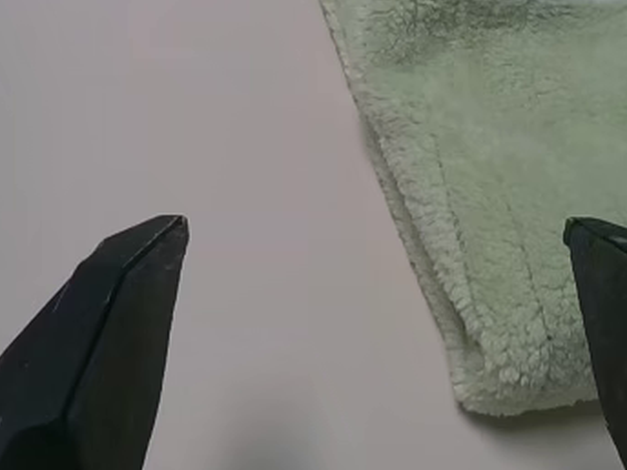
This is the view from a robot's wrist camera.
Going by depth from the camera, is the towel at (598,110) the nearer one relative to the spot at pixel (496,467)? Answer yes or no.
no
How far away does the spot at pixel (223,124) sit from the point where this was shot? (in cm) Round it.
about 22 cm
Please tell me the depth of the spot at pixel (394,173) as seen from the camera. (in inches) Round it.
about 8 in
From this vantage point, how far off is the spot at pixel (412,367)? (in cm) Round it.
about 19 cm
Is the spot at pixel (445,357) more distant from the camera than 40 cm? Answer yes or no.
no
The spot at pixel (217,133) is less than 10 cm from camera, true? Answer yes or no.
no
